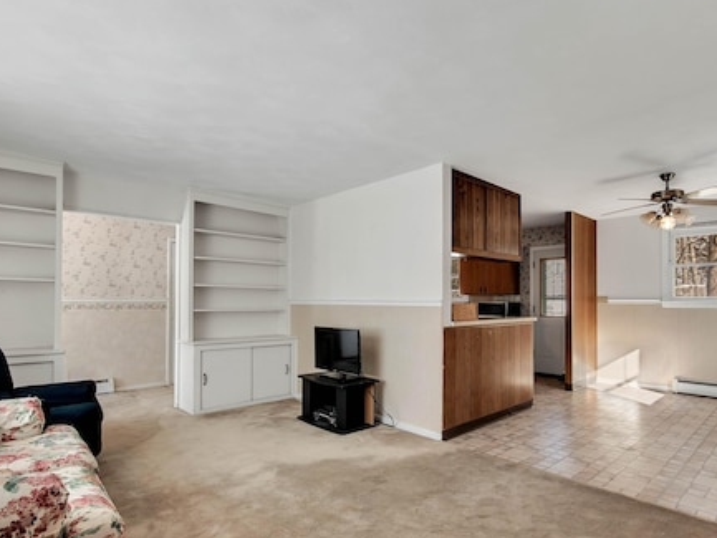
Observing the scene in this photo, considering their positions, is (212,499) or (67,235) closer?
(212,499)

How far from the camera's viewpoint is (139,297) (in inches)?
264

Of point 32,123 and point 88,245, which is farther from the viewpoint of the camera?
point 88,245

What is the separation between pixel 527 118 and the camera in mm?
2925

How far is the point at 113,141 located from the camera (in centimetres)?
375

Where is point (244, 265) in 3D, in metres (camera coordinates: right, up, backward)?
(-1.40, 0.02, -5.85)

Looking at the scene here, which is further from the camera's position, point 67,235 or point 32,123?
point 67,235

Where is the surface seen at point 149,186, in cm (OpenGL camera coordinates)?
(-216, 85, -506)

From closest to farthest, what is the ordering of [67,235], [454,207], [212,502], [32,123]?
[212,502] < [32,123] < [454,207] < [67,235]

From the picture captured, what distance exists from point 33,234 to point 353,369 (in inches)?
124

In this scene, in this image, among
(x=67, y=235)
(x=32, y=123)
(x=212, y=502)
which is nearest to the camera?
(x=212, y=502)

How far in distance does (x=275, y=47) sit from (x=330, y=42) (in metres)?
0.28

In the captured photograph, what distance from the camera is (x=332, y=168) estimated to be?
4.23 m

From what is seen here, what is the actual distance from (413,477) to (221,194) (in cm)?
385

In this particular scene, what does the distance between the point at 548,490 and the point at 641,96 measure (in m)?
2.51

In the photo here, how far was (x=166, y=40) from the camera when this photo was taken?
2.29 metres

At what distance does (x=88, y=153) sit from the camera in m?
4.07

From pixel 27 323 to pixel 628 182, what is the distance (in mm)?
5881

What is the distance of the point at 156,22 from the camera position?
2142 mm

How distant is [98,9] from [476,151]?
2.59 meters

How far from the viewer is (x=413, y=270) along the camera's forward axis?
13.8 feet

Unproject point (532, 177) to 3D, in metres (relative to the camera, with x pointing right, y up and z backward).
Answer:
(1.78, 0.91, -4.34)

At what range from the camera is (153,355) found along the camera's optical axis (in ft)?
22.0
